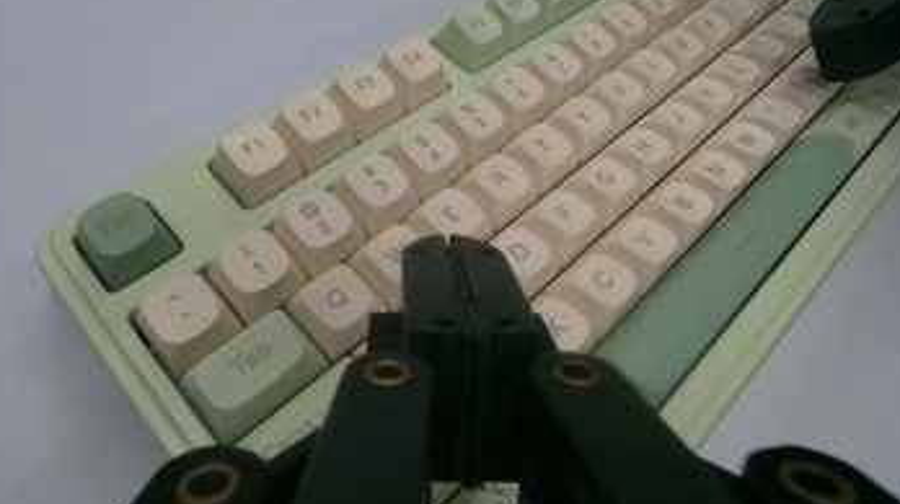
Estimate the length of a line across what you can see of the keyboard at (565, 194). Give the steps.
Real size ≈ 23.8 cm
Edge pixels: (72, 210), (891, 185)
Size in the image = √((891 - 72)² + (210 - 185)²) = 819 px
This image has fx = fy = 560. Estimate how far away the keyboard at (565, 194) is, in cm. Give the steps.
Distance = focal length × real size / size in the image = 560 × 23.8 / 819 = 16.3 cm
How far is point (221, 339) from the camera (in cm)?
12.4
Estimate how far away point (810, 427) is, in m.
0.15
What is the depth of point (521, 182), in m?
0.15
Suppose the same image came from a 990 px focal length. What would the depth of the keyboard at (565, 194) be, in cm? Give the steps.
Distance = focal length × real size / size in the image = 990 × 23.8 / 819 = 28.8 cm
